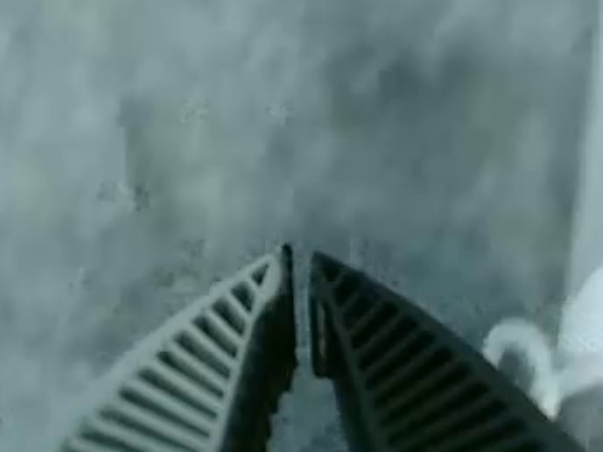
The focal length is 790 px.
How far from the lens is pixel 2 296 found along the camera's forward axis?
14.9 cm

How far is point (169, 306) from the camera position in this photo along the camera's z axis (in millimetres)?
154

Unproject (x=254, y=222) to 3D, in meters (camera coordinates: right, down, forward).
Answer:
(-0.009, -0.001, 0.159)

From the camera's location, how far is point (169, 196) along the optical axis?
15.7 centimetres

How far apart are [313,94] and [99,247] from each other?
52mm

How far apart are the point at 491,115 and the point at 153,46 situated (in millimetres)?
73

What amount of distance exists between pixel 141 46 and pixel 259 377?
0.266 ft

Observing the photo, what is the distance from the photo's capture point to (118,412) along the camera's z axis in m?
0.095

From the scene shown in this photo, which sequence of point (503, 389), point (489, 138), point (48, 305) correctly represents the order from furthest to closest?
point (489, 138)
point (48, 305)
point (503, 389)

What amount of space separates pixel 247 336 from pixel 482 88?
0.091 meters

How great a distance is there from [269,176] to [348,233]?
2.0cm

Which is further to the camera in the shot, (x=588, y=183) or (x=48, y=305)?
(x=588, y=183)

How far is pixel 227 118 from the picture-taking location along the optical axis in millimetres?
161

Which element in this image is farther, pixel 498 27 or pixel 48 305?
pixel 498 27

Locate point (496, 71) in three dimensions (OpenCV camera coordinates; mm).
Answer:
(44, -35, 174)

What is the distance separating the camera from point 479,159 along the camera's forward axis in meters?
0.170

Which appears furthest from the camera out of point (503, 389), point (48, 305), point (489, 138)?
point (489, 138)

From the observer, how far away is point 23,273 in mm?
150

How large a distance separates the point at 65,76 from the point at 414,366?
94mm

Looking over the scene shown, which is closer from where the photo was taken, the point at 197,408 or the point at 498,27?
the point at 197,408

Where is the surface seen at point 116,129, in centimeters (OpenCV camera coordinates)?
(-3.5, -1.9, 15.7)

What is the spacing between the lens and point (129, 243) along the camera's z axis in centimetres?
15.4

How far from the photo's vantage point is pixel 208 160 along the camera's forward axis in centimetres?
15.9
